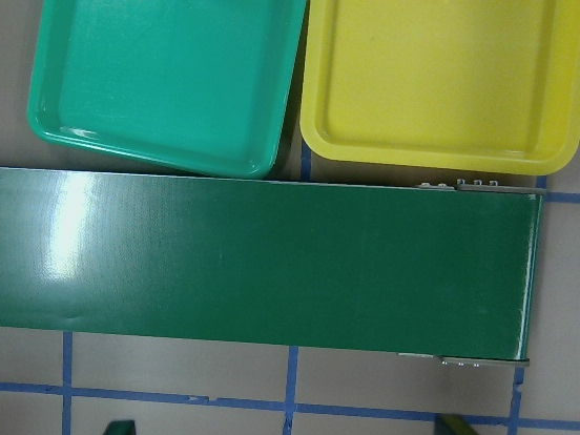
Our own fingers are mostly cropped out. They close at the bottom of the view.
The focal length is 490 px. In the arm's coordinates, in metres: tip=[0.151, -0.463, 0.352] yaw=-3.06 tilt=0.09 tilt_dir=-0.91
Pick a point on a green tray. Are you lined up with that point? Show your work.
Green tray: at (172, 83)
Where the gripper would land: (277, 305)
Gap right in the picture ≈ -0.100 m
Gap up in the picture ≈ 0.222 m
Picture right, in the arm's axes = (cos(yaw), sin(yaw)) = (cos(-3.06), sin(-3.06)) = (-0.997, -0.082)
Picture up, in the arm's axes = (-sin(yaw), cos(yaw)) = (0.082, -0.997)
Move = gap right × picture right + gap up × picture up = -0.100 × (-0.997, -0.082) + 0.222 × (0.082, -0.997) = (0.118, -0.213) m
New position = tip + move = (0.151, -0.463) + (0.118, -0.213) = (0.269, -0.676) m
Length of the move = √(0.118² + (-0.213)²) = 0.244 m
Lined up (within 0.02 m)? 0.244 ≥ 0.02, so no
